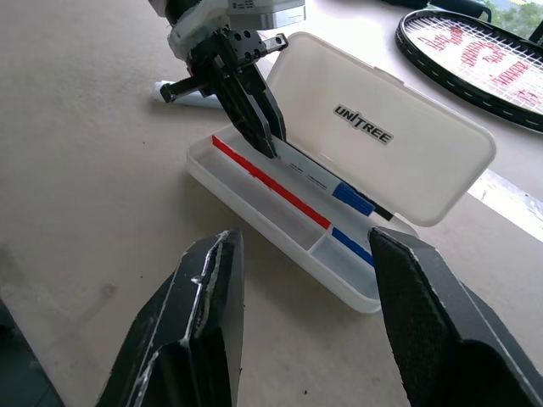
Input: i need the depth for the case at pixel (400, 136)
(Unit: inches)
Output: Roughly 11 in
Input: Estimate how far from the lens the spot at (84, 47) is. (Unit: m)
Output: Roughly 0.37 m
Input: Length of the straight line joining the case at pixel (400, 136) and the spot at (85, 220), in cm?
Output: Roughly 25 cm
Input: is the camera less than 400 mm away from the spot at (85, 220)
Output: Yes
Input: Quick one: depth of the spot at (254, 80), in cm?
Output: Roughly 26 cm
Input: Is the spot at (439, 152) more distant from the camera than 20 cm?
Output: Yes
